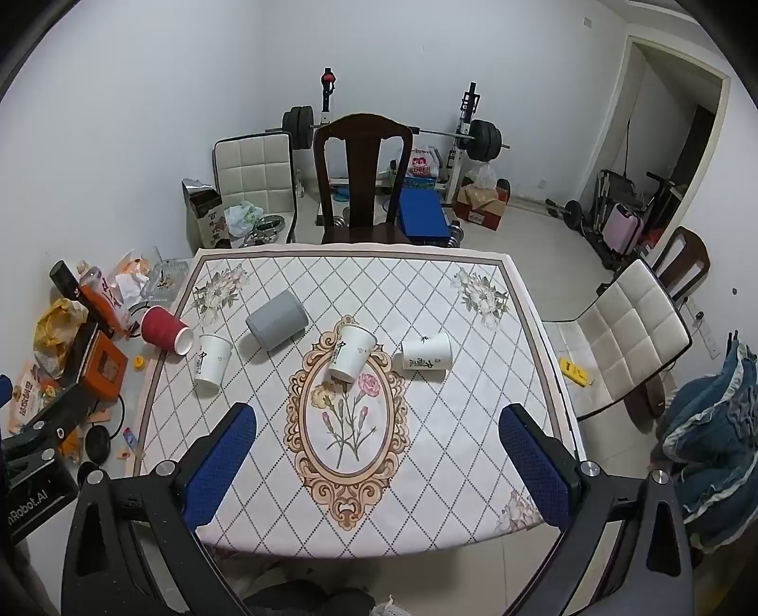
If we keep only the pixel columns to the left of the red cup at (x=164, y=330)'s center, is the white printed cup at (x=356, y=343)'s center kept? Answer: no
From the camera's angle, does the grey cup at (x=283, y=315) head right if it's pushed away from the red cup at (x=164, y=330)? Answer: yes
